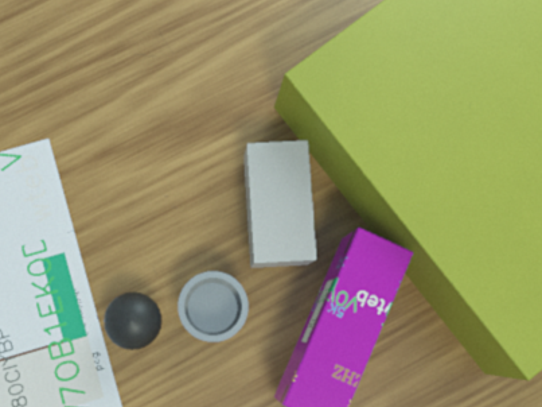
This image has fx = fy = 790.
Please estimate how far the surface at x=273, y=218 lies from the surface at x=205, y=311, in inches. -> 3
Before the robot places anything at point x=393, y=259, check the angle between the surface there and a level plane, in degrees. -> 0
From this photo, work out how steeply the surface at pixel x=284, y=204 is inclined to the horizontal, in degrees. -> 0
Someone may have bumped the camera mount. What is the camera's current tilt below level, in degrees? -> 80
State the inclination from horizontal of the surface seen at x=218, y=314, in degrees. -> 0
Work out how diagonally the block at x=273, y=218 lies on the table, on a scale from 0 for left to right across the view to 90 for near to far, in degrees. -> 86
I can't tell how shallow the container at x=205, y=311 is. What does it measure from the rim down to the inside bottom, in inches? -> 1
